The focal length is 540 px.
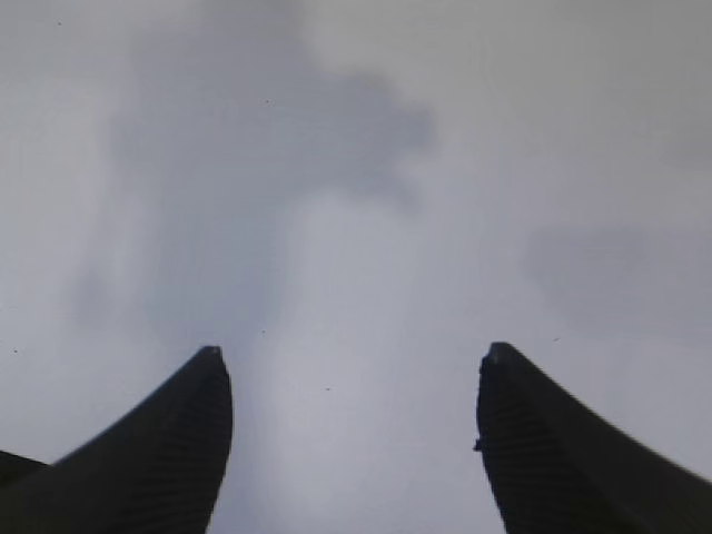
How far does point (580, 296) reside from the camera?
1.017 ft

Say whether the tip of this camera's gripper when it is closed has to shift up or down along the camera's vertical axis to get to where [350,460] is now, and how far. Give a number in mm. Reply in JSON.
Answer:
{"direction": "down", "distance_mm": 91}

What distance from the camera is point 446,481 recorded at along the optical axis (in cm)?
30.5

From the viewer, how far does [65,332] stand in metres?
0.28

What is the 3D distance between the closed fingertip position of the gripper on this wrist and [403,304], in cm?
18.0

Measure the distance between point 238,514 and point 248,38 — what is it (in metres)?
0.25

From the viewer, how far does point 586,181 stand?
0.31 meters

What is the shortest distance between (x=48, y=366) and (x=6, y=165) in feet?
0.34

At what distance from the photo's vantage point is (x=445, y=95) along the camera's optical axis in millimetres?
299

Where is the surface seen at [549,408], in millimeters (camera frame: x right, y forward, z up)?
(31, 88, -26)

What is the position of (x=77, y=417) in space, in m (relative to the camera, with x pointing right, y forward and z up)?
(-0.144, 0.283, -0.088)

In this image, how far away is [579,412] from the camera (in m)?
0.09

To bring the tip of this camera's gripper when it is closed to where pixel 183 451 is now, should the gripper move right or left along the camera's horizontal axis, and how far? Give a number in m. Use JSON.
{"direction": "left", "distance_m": 0.027}

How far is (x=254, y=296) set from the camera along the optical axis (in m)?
0.29

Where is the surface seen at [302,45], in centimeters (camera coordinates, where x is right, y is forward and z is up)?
(-3.0, 29.0, 10.7)

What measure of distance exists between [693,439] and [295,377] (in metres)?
0.23

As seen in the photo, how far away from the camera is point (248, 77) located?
28.7cm

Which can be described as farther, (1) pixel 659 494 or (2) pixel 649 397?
(2) pixel 649 397

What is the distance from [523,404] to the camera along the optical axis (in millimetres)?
93

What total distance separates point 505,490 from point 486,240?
210mm

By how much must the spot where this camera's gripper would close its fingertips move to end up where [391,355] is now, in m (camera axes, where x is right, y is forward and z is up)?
(0.019, 0.178, -0.034)

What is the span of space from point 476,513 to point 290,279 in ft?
0.55

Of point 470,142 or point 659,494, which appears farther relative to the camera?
point 470,142

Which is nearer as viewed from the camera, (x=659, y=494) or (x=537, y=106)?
(x=659, y=494)

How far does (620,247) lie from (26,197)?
318 millimetres
